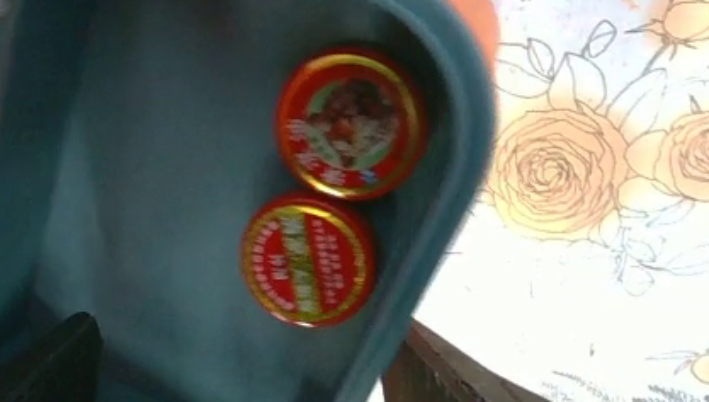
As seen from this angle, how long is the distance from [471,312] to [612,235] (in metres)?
0.049

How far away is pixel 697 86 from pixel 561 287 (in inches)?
2.72

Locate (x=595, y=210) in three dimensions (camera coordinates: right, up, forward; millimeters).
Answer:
(71, -3, 232)

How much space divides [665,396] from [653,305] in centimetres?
3.1

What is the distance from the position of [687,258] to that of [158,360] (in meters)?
0.157

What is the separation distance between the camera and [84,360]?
12.8cm

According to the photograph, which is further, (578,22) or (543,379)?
(543,379)

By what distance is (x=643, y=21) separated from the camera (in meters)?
0.214

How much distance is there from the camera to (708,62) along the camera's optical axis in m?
0.214

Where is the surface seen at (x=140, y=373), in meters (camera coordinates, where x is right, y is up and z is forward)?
(-0.051, -0.041, 0.168)

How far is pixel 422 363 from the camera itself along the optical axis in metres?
0.118

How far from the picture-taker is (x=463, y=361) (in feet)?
0.379

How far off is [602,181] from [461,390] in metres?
0.142

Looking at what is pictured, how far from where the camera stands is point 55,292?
0.548ft

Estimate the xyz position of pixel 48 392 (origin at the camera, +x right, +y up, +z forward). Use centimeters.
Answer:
(-4.6, -2.9, 10.4)

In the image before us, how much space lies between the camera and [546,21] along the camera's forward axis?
219 millimetres

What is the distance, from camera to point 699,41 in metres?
0.213

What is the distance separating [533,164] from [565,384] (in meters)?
0.075

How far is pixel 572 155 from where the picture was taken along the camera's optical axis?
0.229 meters
